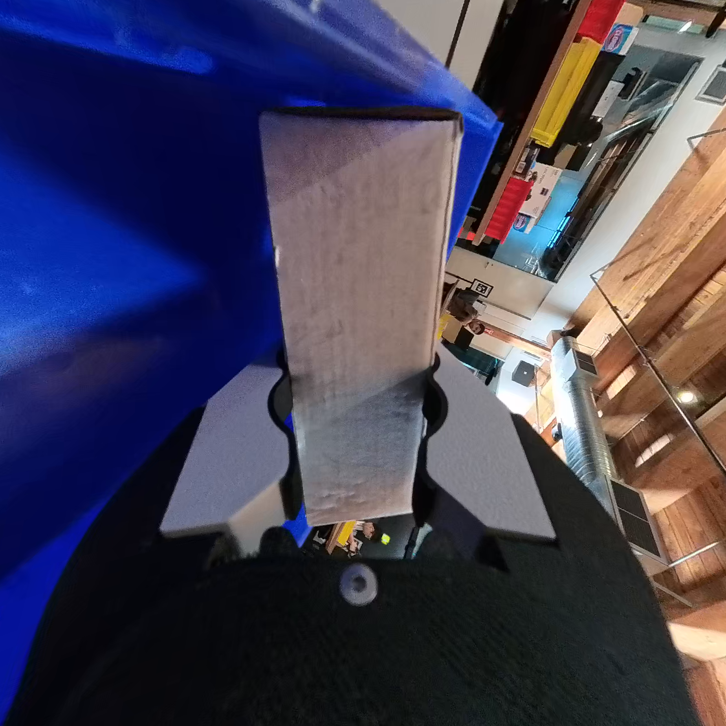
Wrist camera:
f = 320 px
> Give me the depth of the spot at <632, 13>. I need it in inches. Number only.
101.3
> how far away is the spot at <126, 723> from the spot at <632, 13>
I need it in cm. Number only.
436.6
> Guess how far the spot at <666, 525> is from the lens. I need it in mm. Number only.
3069
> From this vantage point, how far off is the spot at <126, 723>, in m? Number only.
0.037
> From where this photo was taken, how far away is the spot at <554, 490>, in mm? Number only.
69
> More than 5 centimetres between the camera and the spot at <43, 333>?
yes
